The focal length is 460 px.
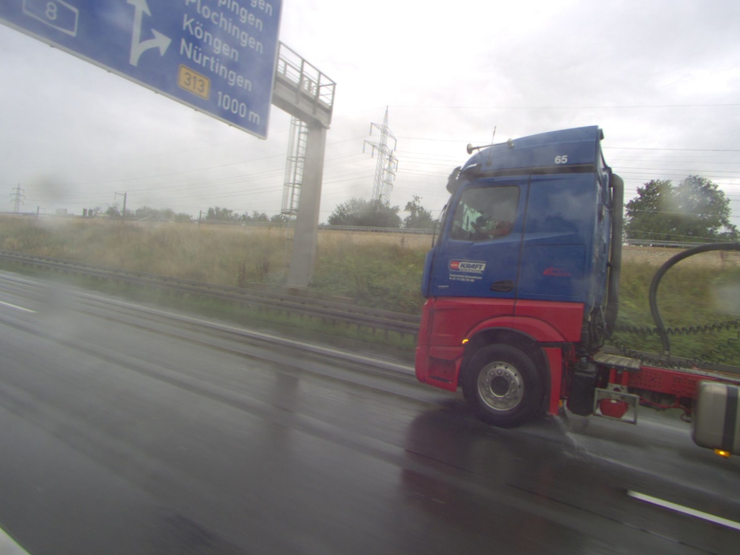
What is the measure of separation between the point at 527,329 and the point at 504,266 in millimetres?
824

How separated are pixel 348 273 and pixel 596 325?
649 inches

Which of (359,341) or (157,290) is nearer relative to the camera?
(359,341)

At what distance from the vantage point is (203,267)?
25196mm

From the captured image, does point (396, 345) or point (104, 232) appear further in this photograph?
point (104, 232)

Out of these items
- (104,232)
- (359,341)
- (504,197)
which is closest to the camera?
(504,197)

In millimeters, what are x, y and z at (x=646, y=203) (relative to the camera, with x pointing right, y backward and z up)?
(3082, -5028, 792)

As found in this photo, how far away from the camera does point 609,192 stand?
17.2 feet

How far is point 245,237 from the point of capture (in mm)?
29556

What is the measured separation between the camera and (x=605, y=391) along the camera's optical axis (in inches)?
199

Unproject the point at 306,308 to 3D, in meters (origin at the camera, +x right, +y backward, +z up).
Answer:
(-2.12, -15.42, -1.00)

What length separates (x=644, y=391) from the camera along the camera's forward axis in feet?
16.0

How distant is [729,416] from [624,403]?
1.40 meters

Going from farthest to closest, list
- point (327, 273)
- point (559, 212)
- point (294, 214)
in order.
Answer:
point (327, 273), point (294, 214), point (559, 212)

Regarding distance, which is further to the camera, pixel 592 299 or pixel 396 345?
pixel 396 345

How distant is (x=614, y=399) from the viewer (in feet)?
16.4

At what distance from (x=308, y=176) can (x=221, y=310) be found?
20.6 ft

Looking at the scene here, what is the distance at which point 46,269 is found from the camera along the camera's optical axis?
25647mm

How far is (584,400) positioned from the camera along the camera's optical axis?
514 cm

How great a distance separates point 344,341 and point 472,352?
8.78 m

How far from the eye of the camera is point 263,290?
19.5m

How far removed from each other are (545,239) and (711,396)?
8.45 feet

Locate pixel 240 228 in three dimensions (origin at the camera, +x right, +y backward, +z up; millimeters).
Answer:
(-8456, -30132, 3059)
